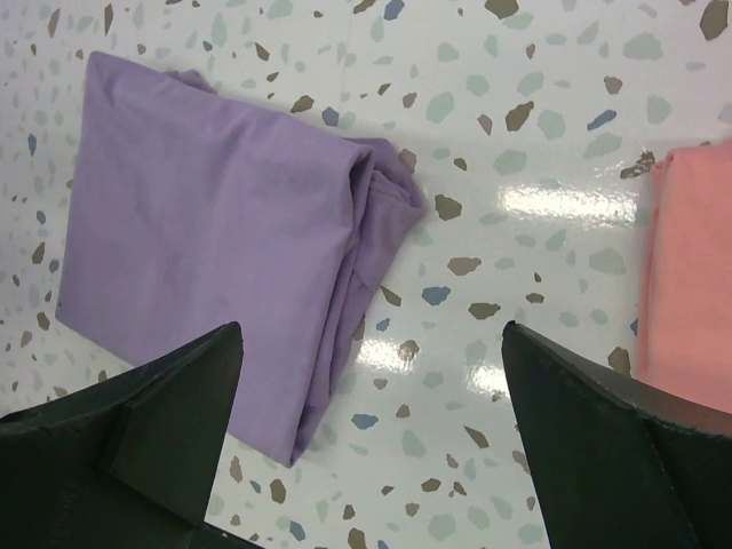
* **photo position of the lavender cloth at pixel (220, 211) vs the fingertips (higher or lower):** higher
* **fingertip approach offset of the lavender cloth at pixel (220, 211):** 160 mm
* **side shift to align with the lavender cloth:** left: 109 mm
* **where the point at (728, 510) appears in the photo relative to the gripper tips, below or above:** below
